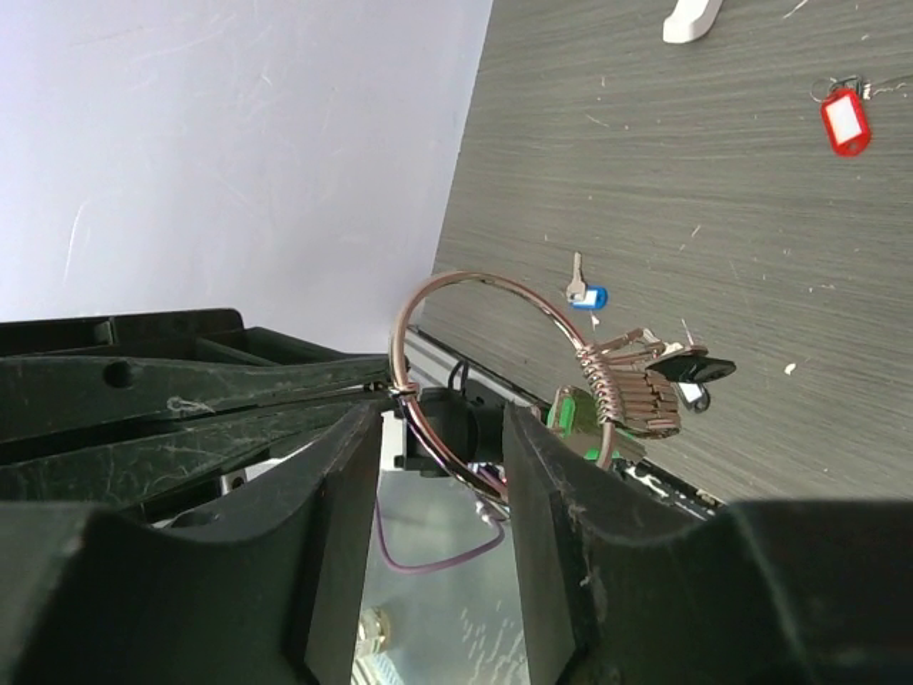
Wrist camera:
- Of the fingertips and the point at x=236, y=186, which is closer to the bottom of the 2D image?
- The fingertips.
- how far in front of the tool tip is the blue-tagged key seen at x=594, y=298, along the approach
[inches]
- 12.1 in.
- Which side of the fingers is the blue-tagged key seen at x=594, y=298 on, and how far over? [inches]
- Right 5.7 in.
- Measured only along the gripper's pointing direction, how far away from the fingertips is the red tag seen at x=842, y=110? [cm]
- 28.5 cm.
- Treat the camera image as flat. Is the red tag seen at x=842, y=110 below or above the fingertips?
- Above.
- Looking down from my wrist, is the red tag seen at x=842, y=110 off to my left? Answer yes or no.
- No.
